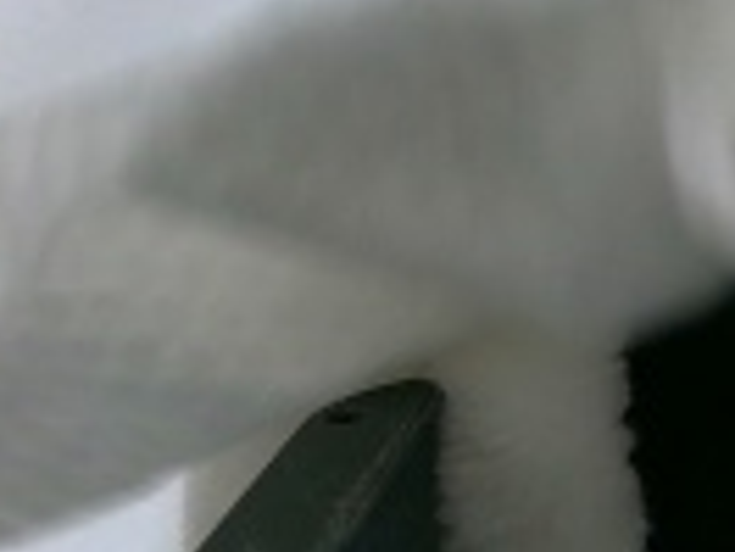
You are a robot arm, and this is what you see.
[request] In the actual world, the surface at (x=470, y=52) is how far from the surface at (x=442, y=58)?
[reply] That's roughly 0.2 centimetres.
[request] Which sits further from the lens, the surface at (x=103, y=64) or the surface at (x=470, y=52)?
[reply] The surface at (x=103, y=64) is more distant.
[request] Depth of the surface at (x=715, y=19) from the viewer?
[reply] Maybe 7.0 centimetres.
[request] Tell me the distance between the camera and the surface at (x=715, y=92).
[reply] Around 7.1 centimetres.
[request] Could you check which is nearer to the camera, the surface at (x=442, y=58) or the surface at (x=659, y=354)?
[reply] The surface at (x=442, y=58) is the nearer one.
[request] Tell me how far into the scene the surface at (x=386, y=426) sits, measured from the camera.
[reply] About 8.9 centimetres.
